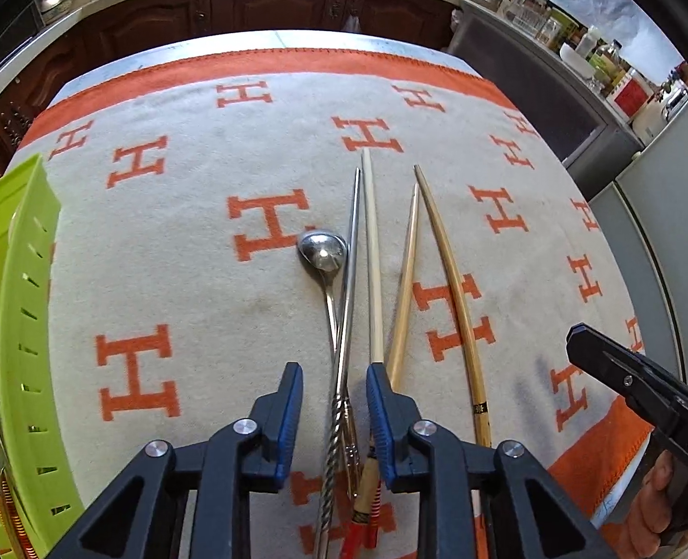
pixel (486, 366) distance from lens (inches)	5.9
pixel (295, 273) depth estimate (inches)	5.9
farther one between pixel (274, 61) and pixel (459, 356)	pixel (274, 61)
